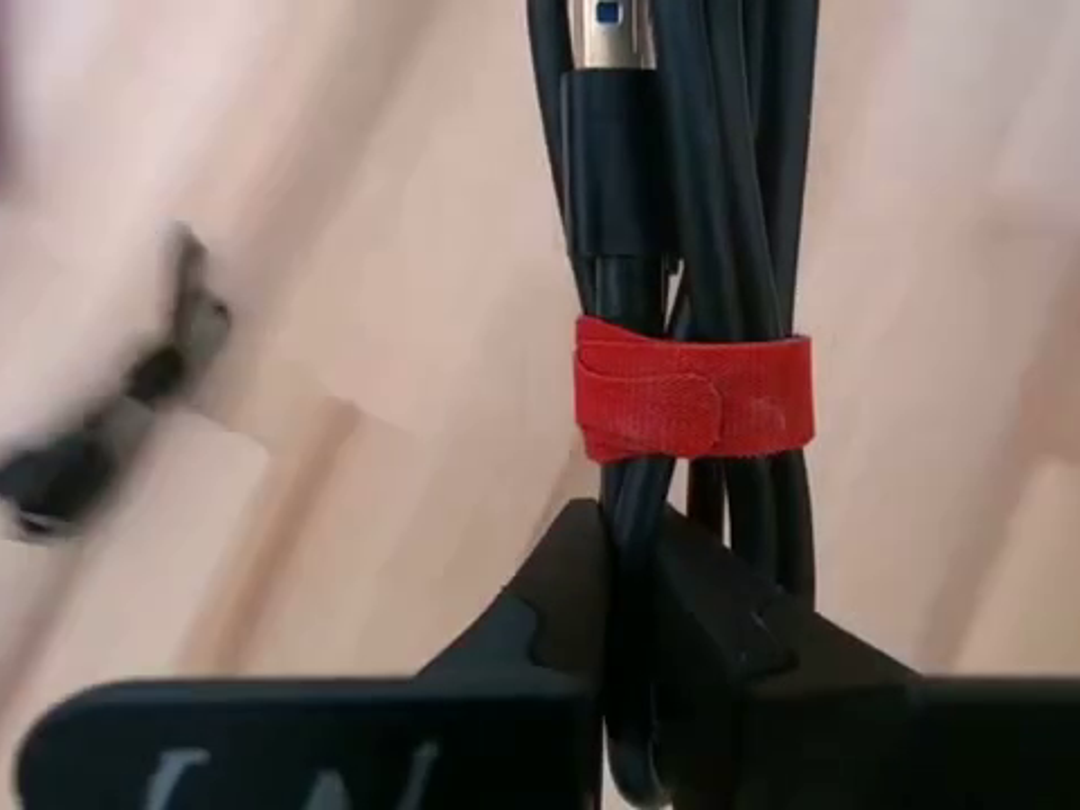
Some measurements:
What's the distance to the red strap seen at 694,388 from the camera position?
About 8.7 centimetres.

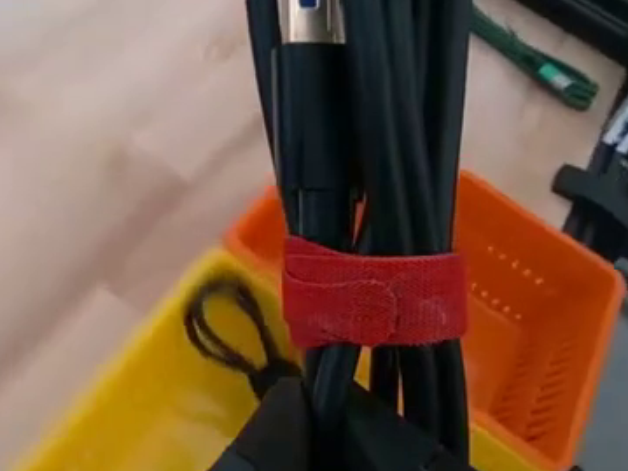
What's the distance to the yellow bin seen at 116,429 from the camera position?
About 21.0 centimetres.

